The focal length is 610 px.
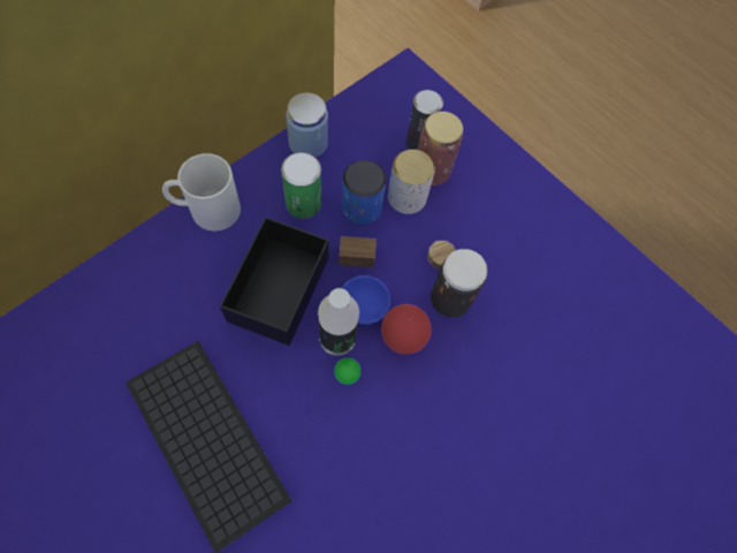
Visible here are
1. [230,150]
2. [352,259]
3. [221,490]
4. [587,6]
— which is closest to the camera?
[221,490]

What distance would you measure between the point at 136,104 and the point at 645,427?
1.134 metres

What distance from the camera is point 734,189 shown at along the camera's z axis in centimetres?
200.3

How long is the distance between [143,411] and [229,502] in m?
0.199

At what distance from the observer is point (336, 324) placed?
0.897 m

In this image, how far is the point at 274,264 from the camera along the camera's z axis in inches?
42.59

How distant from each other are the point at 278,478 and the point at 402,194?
52.0 cm

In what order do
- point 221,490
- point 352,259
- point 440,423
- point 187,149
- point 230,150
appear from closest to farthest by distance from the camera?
point 221,490, point 440,423, point 352,259, point 187,149, point 230,150

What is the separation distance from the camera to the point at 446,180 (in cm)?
116.8

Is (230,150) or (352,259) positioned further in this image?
(230,150)

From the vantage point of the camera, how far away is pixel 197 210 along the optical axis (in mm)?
1042

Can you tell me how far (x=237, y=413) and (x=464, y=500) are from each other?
0.381 m

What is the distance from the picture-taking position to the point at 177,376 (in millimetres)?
978

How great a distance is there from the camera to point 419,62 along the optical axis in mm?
1292

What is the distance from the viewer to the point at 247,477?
92.5 centimetres

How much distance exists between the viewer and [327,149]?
119.0 centimetres

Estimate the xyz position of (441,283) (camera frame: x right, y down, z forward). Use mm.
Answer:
(118, 12, 978)

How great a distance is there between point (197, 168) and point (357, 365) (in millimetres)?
442

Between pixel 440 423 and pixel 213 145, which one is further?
pixel 213 145

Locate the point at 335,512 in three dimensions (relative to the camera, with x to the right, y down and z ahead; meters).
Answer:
(-0.050, 0.359, 0.926)

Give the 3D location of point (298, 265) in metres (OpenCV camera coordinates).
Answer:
(-0.124, -0.020, 1.084)

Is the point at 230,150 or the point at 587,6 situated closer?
the point at 230,150

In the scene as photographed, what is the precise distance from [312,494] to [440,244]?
1.567ft
